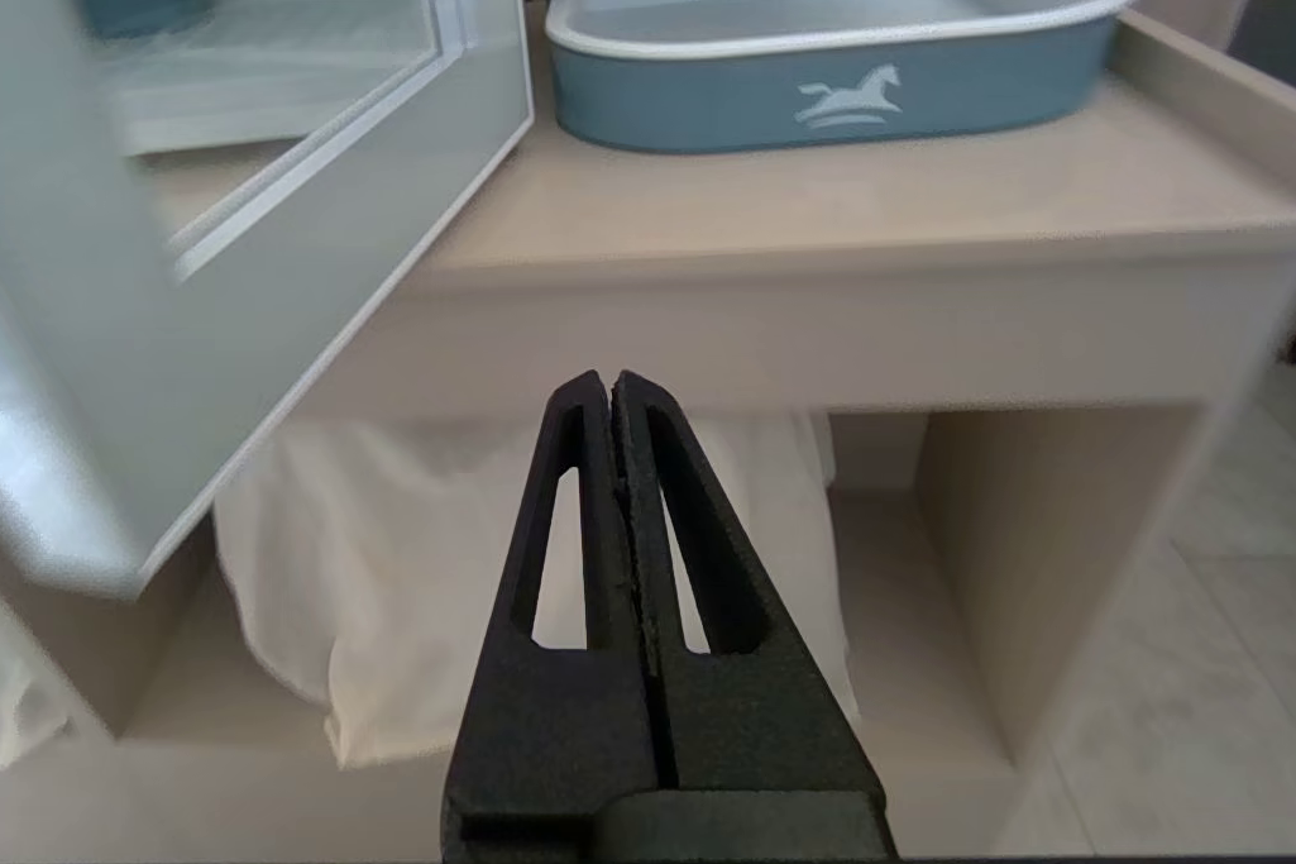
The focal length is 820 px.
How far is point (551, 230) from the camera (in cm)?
42.2
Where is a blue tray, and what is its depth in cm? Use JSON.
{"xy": [831, 65], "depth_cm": 44.4}
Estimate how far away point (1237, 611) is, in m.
1.192
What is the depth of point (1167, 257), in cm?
38.3
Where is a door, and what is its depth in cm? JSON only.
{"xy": [110, 316], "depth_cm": 20.6}
